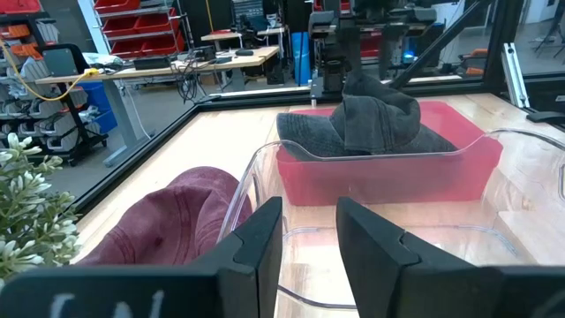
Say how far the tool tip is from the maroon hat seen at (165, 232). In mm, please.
241 mm.
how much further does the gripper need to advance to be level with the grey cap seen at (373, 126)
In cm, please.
About 23.1 cm along the axis.
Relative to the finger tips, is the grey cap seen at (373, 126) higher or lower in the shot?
In the shot, the grey cap seen at (373, 126) appears higher than the finger tips.
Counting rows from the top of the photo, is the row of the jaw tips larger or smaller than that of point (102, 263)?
The row number is smaller for the jaw tips.
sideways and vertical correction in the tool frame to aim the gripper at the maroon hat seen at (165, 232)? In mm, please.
The gripper should go 137 mm to the left and 117 mm down.
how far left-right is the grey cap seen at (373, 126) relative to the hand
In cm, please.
Should be 9.3 cm to the right.
